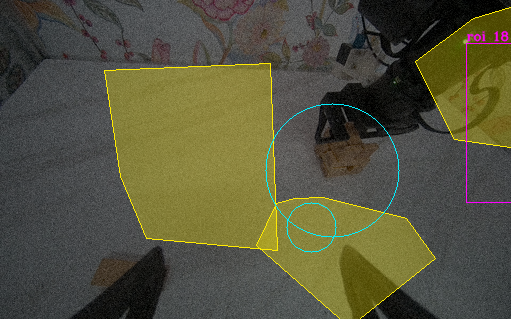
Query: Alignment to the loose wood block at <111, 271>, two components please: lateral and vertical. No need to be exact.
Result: 16 cm left and 12 cm down.
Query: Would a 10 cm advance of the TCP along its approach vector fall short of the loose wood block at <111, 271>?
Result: Nope.
